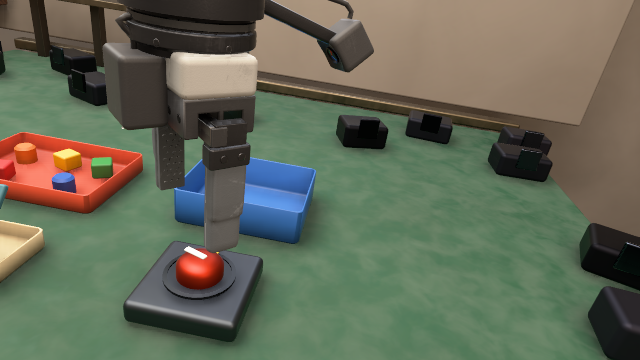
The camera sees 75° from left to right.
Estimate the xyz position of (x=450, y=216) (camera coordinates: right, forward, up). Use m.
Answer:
(0.248, 0.795, -0.069)

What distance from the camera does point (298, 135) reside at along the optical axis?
1.065m

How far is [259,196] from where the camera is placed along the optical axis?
2.483 feet

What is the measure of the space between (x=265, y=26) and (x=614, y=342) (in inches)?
54.42

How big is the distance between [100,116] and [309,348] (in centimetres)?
80.6

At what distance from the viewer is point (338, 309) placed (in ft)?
1.755

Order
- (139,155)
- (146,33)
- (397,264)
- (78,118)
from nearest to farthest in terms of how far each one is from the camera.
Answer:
(146,33), (397,264), (139,155), (78,118)

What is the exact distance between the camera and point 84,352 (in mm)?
430

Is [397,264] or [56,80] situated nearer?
[397,264]

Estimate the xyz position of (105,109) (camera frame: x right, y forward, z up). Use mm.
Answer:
(-533, 1040, 175)

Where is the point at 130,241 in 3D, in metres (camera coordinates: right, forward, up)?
(-0.271, 0.598, -0.088)

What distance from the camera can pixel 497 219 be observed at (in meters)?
0.811

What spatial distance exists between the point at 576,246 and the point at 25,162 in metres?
0.998

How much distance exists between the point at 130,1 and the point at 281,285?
43.7 centimetres

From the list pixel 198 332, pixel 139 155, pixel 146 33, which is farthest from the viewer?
pixel 139 155

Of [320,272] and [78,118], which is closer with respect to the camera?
[320,272]

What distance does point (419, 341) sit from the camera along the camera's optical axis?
0.506m

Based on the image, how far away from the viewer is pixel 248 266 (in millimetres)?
539

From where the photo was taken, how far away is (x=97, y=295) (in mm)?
500

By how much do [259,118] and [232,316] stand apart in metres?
0.751

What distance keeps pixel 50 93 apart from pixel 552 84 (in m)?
1.579

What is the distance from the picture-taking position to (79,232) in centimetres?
60.0

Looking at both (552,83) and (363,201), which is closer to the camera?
(363,201)
